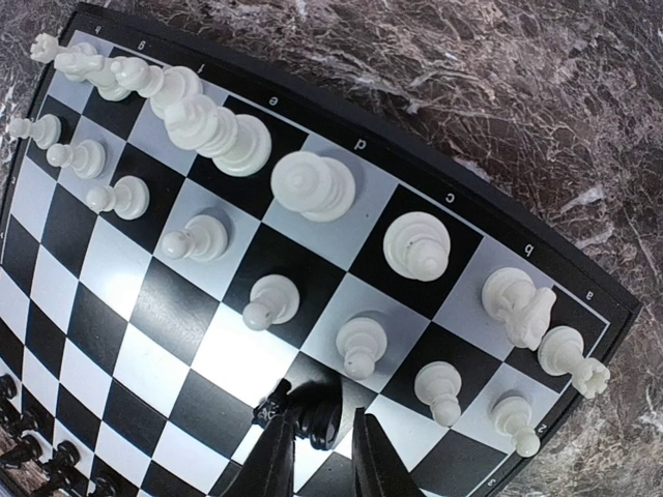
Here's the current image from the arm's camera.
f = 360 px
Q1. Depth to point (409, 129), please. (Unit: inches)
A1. 4.6 inches.

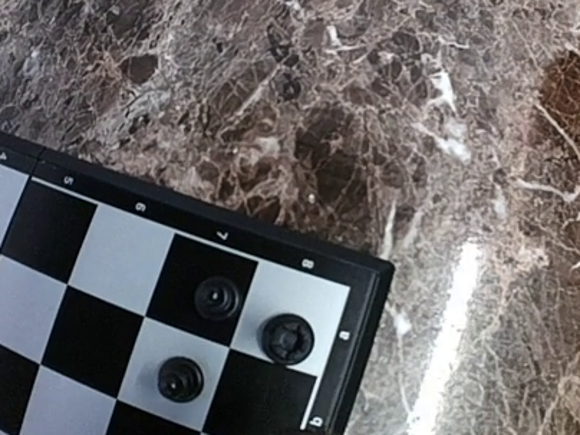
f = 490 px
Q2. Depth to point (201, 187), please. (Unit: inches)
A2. 7.6 inches.

